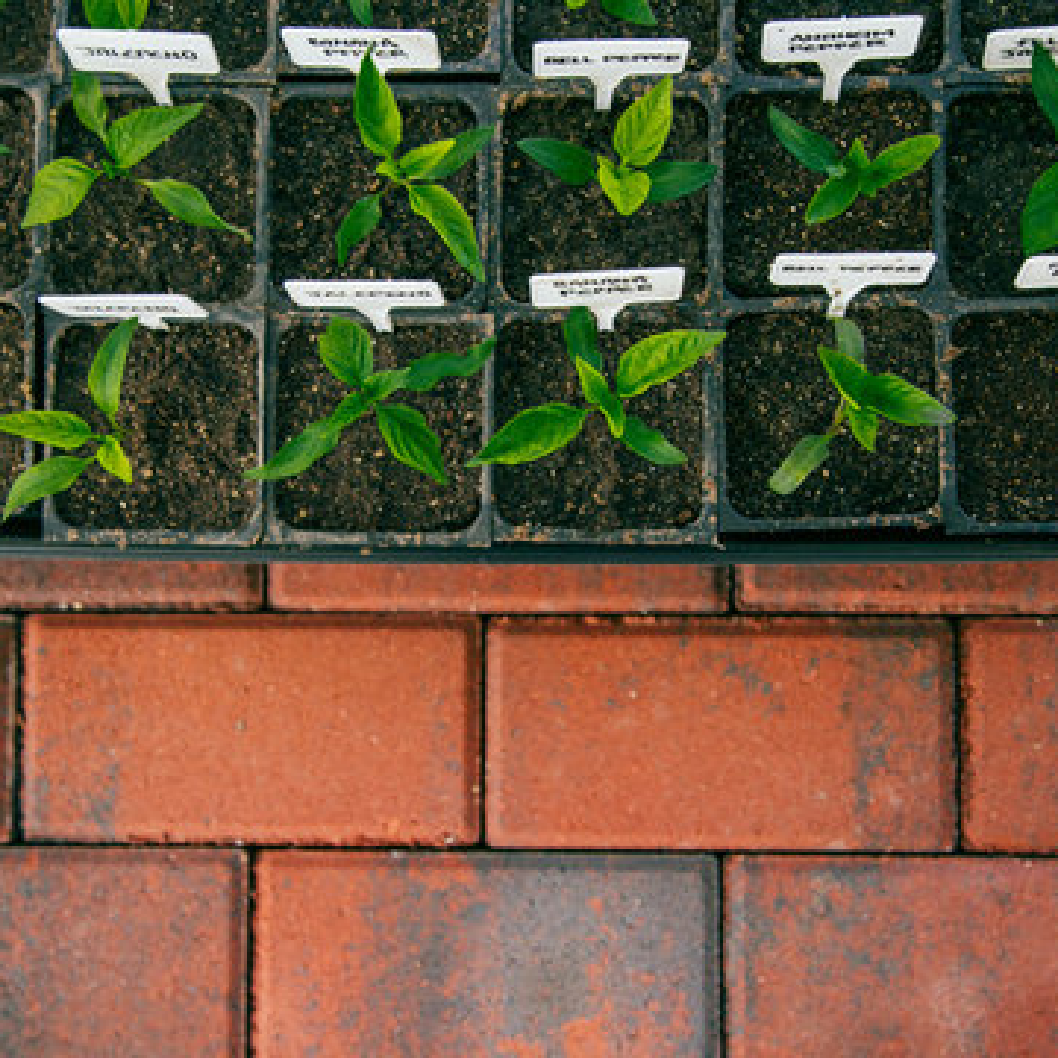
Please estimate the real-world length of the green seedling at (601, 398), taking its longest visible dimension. 10.5 centimeters
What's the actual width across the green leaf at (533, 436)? 1.8 centimeters
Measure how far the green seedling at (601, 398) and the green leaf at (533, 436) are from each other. 3.1 centimeters
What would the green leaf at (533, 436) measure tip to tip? 4.7 centimeters
